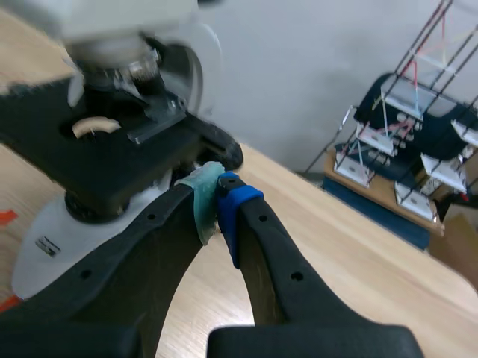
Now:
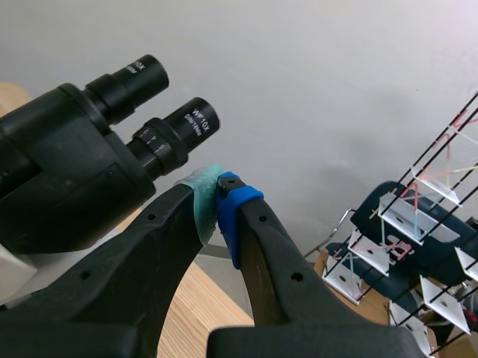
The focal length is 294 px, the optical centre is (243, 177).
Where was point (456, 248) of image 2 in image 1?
[452, 121]
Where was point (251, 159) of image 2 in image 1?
[253, 72]
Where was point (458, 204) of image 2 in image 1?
[454, 74]
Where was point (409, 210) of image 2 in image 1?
[409, 90]
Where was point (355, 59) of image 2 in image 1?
out of view
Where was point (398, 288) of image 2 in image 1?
[401, 171]
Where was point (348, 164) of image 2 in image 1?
[346, 64]
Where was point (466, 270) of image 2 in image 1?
[462, 136]
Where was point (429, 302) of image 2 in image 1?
[431, 172]
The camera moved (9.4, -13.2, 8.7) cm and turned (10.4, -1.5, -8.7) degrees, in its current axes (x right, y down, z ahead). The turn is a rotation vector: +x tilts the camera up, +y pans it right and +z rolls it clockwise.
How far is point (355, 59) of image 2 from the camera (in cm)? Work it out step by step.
Same point in image 1: out of view, so can't triangulate
Depth by eye ≈ 100.9 cm
